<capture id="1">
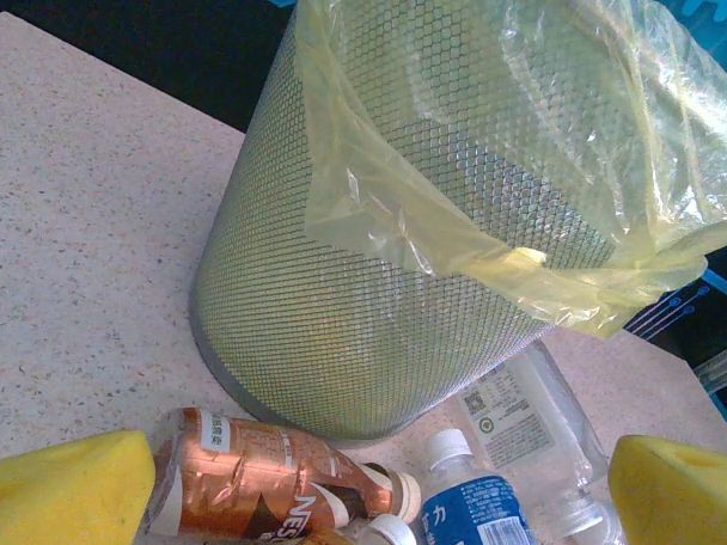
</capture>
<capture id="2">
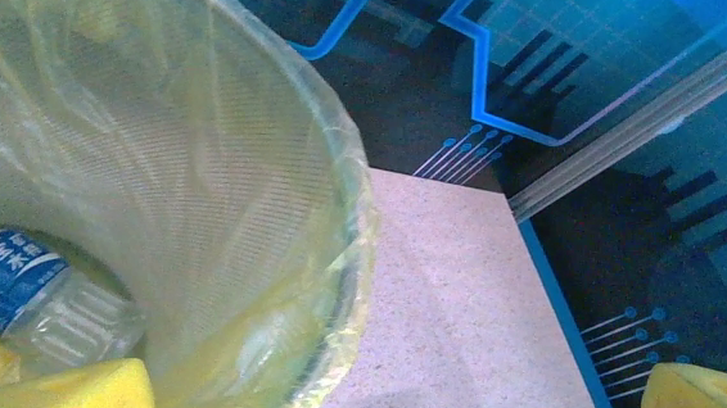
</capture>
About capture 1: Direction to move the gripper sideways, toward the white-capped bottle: right.
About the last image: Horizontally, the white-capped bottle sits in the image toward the left.
